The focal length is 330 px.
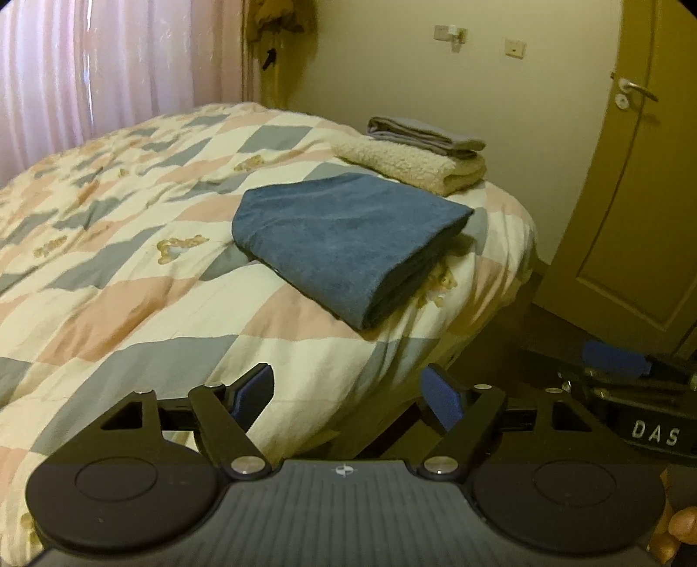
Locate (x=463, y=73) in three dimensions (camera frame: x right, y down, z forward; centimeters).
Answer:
(58.1, -109.8, 126.0)

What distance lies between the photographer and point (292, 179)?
603 mm

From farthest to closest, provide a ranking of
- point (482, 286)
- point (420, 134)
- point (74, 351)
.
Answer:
point (420, 134) > point (482, 286) > point (74, 351)

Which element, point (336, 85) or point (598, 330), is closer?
point (598, 330)

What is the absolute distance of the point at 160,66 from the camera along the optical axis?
1358mm

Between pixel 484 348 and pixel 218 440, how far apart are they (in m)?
1.187

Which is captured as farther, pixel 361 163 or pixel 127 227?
pixel 361 163

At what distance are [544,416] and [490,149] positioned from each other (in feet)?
5.432

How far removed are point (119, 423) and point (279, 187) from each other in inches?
17.73

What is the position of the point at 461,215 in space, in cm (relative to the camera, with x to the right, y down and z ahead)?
(15.3, -10.6, 40.2)

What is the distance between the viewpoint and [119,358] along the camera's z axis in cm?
25.4

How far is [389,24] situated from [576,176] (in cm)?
128.6

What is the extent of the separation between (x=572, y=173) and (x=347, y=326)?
4.665 feet

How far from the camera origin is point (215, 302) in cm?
32.3

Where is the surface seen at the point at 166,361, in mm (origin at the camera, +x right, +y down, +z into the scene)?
(-159, 58, 254)

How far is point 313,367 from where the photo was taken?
0.954 ft

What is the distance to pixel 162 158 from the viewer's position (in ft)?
2.395

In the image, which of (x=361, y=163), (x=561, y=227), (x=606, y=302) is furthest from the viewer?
(x=561, y=227)

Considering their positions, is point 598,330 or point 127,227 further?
point 598,330

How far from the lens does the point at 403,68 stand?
1.464 metres

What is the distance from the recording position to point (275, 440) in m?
0.245

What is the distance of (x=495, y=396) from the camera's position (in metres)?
0.087

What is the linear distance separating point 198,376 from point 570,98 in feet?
5.236
